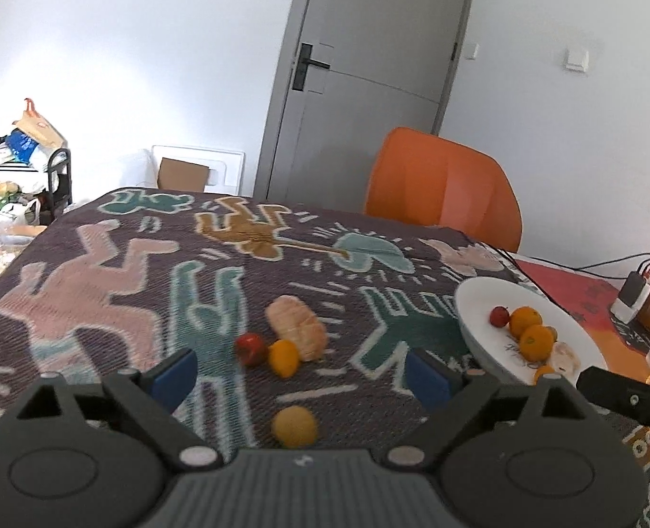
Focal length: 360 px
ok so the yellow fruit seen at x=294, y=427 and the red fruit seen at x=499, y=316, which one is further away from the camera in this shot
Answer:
red fruit
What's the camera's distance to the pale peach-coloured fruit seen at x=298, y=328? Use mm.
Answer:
277
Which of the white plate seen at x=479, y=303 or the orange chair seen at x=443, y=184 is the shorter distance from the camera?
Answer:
white plate
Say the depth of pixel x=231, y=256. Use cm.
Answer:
36.6
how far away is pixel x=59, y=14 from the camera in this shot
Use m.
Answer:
1.035
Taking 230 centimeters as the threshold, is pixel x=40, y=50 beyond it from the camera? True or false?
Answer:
False
